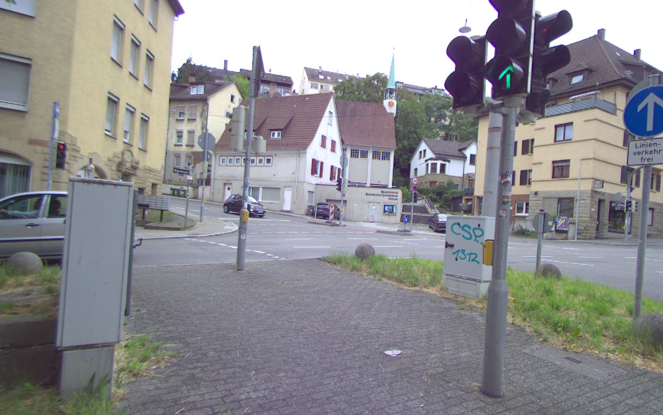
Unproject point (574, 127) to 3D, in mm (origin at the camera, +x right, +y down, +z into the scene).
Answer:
(20154, -6366, 33115)

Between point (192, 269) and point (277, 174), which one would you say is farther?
point (277, 174)

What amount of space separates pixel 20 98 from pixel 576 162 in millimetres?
36059

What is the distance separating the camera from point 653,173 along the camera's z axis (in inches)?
1469

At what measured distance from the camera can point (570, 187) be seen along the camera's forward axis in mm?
32958

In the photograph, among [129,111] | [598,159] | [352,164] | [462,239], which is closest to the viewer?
[462,239]

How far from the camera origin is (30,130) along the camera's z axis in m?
14.1

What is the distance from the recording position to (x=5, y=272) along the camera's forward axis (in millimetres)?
5936

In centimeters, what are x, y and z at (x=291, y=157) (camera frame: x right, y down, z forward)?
(-404, -481, 3998)

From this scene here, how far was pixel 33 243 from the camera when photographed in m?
8.02

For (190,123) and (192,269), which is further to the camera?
(190,123)

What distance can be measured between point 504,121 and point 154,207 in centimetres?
805

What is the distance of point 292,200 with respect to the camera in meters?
39.7

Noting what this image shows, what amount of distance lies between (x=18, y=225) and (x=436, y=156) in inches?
2329

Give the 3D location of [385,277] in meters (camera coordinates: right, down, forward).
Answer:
(1.05, 1.31, 7.69)

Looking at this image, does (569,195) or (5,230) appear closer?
(5,230)

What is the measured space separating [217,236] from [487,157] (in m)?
9.68

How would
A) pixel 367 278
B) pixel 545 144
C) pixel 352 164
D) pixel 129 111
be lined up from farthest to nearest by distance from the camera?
pixel 352 164 > pixel 545 144 > pixel 129 111 > pixel 367 278

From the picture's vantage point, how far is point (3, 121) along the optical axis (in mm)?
13654

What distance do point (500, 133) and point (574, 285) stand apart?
4933mm

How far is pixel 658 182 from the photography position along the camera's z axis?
37882mm

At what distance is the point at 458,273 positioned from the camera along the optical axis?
666 centimetres

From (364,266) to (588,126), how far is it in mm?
31760
